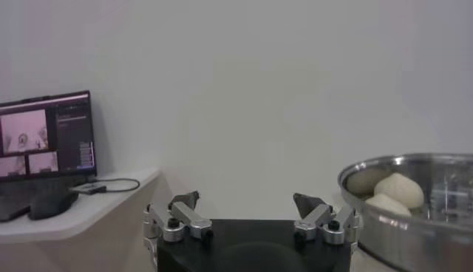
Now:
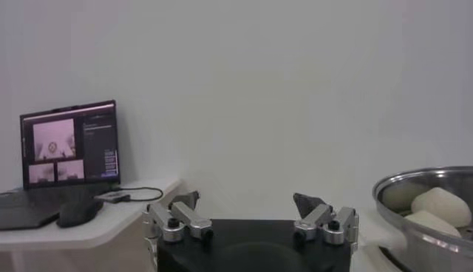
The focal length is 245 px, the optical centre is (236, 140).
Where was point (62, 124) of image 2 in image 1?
[33, 115]
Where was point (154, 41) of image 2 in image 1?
[129, 30]
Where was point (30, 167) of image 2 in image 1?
[0, 160]
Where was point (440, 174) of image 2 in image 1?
[398, 161]
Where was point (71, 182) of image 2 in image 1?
[44, 174]
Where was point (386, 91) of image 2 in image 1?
[355, 84]
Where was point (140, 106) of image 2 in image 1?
[116, 97]
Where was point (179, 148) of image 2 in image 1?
[157, 139]
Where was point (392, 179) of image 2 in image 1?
[356, 167]
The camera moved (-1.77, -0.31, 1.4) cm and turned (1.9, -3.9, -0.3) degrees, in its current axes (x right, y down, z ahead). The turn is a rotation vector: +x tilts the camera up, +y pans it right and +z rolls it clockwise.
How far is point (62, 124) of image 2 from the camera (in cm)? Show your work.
Same point in image 1: (33, 115)
Lens distortion: small
Without the rotation = (33, 115) rotated by (-1.9, 3.9, 0.3) degrees = (60, 123)
Shift in x = 60 - 62 = -2 px, too small to triangulate
Depth by eye: about 76.8 cm
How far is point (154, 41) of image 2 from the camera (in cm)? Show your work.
Same point in image 1: (129, 30)
Lens distortion: small
Without the rotation = (129, 30) rotated by (-1.9, 3.9, 0.3) degrees = (150, 42)
Shift in x = 150 - 154 = -4 px, too small to triangulate
Depth by eye: about 72.3 cm
